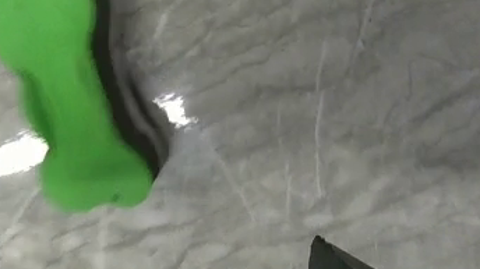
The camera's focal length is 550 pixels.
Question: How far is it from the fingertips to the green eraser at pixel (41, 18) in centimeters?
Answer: approx. 6.9 centimeters

